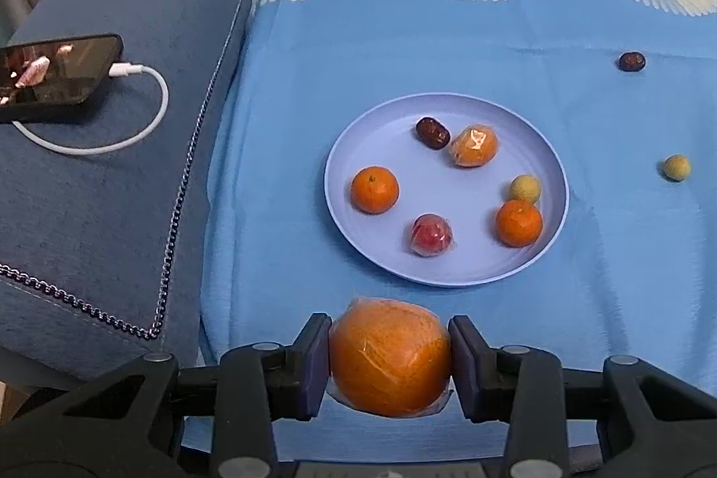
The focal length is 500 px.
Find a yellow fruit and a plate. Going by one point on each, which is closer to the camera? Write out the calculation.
Yellow fruit: at (525, 185), depth ~ 39.3 cm
Plate: at (380, 137), depth ~ 44.0 cm
Comparison: 39.3 < 44.0
Closer: yellow fruit
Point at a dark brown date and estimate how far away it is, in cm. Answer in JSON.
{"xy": [432, 131], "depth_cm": 43.1}
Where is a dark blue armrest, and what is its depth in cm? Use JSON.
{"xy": [46, 267], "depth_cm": 22.3}
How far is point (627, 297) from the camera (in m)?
0.35
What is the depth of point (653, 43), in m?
0.54
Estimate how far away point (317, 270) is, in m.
0.37
